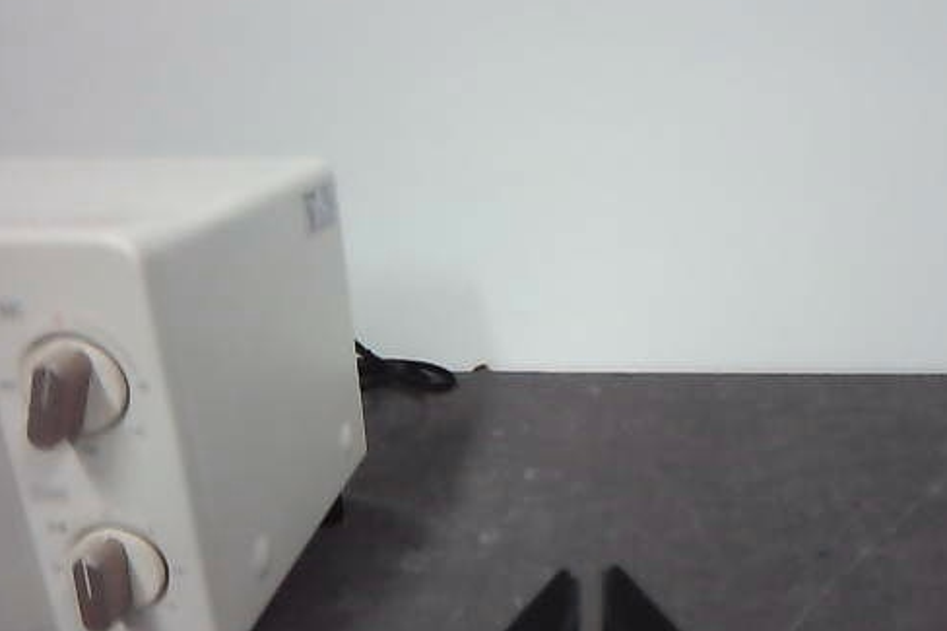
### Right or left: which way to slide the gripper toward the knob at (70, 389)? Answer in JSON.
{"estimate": "left"}

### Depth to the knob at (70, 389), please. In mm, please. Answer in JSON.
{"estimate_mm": 290}

